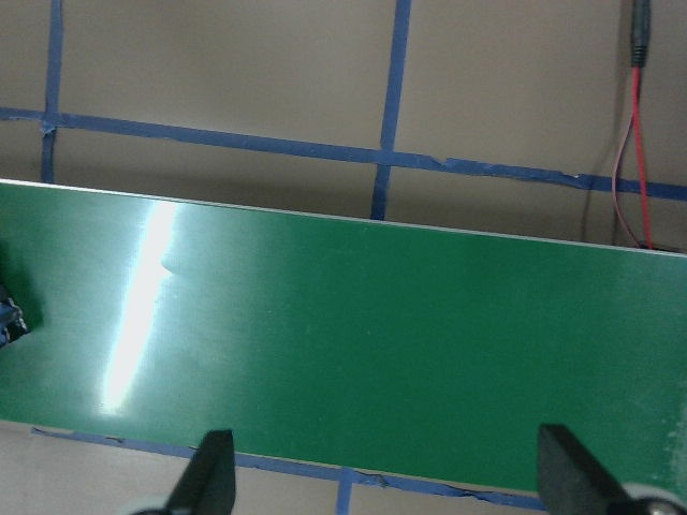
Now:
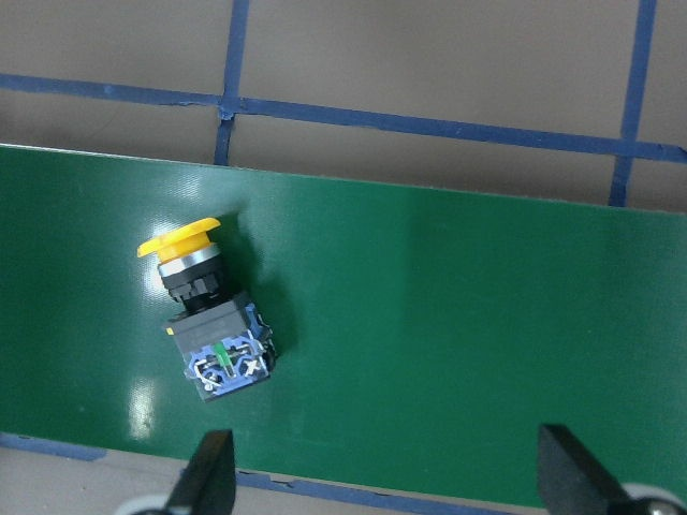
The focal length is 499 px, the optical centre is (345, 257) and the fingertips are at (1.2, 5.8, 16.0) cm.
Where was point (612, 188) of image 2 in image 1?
[374, 192]
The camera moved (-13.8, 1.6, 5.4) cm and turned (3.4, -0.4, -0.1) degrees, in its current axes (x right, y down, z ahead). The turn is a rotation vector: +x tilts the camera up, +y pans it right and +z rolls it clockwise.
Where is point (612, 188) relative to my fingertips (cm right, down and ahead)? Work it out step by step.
In image 1: (374, 192)
Lens distortion: small
Corrected for the turn = (374, 192) rotated by (-3.4, 0.4, 0.1) degrees = (377, 222)
Parallax in x = 377 − 612 = -235 px
Pixels from centre = 377 − 345 = 32 px
Depth = (focal length × move right − pixels from centre × move ahead) ÷ parallax = (499 × (-13.8) − 32 × 5.4) ÷ (-235) = (-6886.2 − 172.8) ÷ (-235) = -7059 ÷ (-235) = 30.0 cm
Right of the camera = (x − centre x) × depth ÷ focal length = (612 − 345) × 30.0 ÷ 499 = 16.1 cm
Down from the camera = (y − centre y) × depth ÷ focal length = (188 − 257) × 30.0 ÷ 499 = -4.1 cm
Offset = (right, down, depth) − fingertips = (16.1, -4.1, 30.0) − (1.2, 5.8, 16.0) = (14.9, -9.9, 14.0) cm
Between the fingers? no
